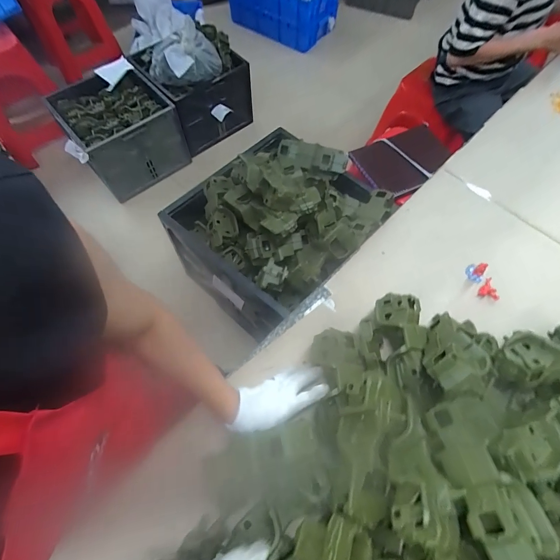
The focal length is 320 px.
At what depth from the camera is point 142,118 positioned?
1.376 m

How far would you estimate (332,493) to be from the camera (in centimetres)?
41.5

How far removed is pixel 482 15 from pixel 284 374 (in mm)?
1086

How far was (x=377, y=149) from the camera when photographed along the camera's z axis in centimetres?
103.4

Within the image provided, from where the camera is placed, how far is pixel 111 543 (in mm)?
445

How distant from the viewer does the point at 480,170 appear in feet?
2.517

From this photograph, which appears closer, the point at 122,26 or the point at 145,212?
the point at 145,212

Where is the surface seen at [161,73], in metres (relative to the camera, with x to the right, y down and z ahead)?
(-0.540, -0.939, 1.447)

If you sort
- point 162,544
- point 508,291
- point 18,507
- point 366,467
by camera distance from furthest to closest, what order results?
point 508,291
point 162,544
point 366,467
point 18,507

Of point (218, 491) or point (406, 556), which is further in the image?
point (218, 491)

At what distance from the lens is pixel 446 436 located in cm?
41.9

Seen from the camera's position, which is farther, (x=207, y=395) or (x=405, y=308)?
(x=405, y=308)

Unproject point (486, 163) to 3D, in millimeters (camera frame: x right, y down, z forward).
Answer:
(501, -281, 770)

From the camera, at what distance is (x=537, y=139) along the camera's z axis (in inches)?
31.52

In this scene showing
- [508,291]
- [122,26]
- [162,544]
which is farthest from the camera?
[122,26]

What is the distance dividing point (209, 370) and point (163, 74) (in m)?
1.517

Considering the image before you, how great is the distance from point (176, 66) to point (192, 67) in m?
0.075

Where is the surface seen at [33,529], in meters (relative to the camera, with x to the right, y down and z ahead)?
(-0.134, 0.136, 0.173)

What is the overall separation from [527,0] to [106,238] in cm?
183.6

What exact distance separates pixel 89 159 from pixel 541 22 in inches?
65.92

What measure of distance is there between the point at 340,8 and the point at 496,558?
8.743ft

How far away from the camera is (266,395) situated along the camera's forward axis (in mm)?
511

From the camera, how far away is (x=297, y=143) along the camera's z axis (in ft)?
2.739
